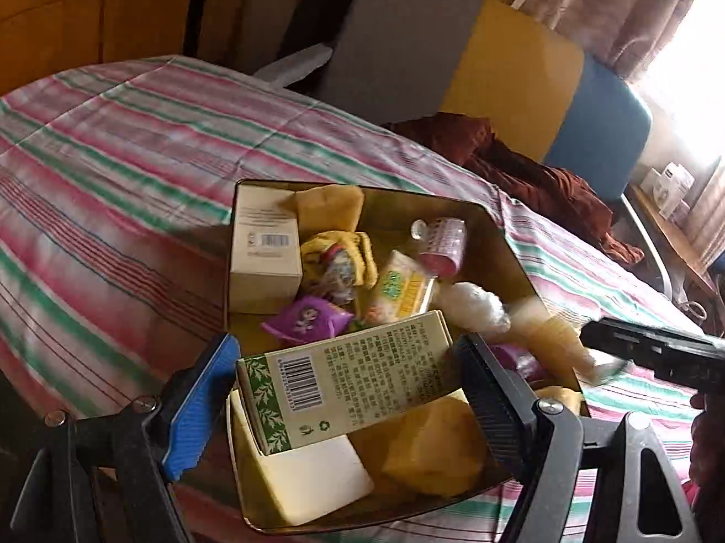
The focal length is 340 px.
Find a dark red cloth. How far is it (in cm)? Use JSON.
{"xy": [557, 194], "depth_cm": 60.8}
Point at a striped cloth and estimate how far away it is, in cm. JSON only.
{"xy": [97, 179], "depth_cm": 30.4}
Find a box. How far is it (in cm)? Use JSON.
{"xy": [265, 256], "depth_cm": 23.6}
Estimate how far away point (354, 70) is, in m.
0.954
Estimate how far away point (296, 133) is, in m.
0.468
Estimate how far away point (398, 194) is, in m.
0.340
